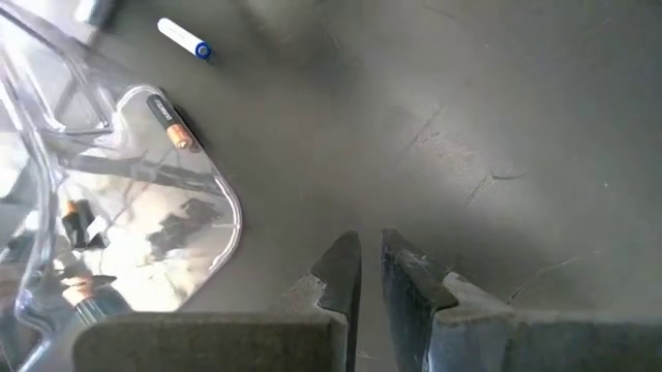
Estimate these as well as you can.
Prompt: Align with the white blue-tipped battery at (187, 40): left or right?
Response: left

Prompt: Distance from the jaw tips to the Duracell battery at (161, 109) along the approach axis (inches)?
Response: 5.1 in

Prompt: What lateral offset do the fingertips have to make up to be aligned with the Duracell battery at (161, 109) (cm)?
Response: left: 12.4 cm

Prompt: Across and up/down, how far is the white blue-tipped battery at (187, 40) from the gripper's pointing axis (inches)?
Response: left: 4.1 in / up: 2.7 in

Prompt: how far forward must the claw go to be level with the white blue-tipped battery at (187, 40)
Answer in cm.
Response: 13.7 cm

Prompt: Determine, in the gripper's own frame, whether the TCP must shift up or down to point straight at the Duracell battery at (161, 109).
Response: up

